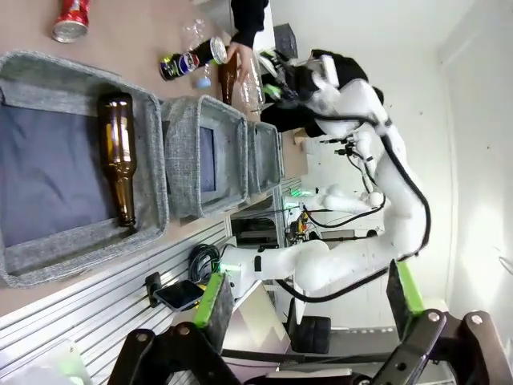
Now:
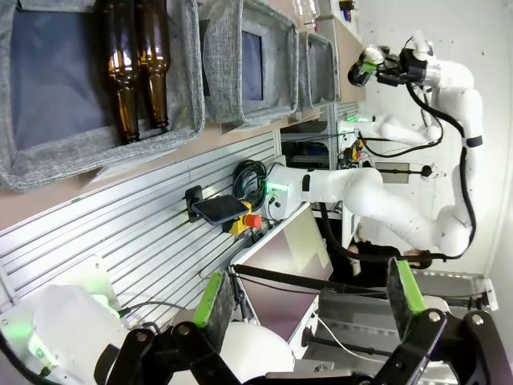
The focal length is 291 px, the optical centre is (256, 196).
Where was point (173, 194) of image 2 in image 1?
[134, 281]
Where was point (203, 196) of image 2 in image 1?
[162, 282]
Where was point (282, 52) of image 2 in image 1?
[232, 144]
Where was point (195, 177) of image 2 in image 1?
[153, 264]
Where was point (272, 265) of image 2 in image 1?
[231, 344]
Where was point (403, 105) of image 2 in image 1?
[344, 174]
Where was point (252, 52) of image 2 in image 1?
[205, 146]
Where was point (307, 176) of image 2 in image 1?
[258, 257]
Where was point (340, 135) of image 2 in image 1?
[285, 210]
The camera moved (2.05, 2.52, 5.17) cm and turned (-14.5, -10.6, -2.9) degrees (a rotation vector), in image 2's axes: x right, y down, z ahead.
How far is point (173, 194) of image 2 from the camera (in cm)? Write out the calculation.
In image 1: (134, 281)
Lens distortion: too large to triangulate
Depth ≈ 64.7 cm
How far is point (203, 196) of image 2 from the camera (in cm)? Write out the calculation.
In image 1: (162, 282)
Lens distortion: too large to triangulate
Depth ≈ 74.6 cm
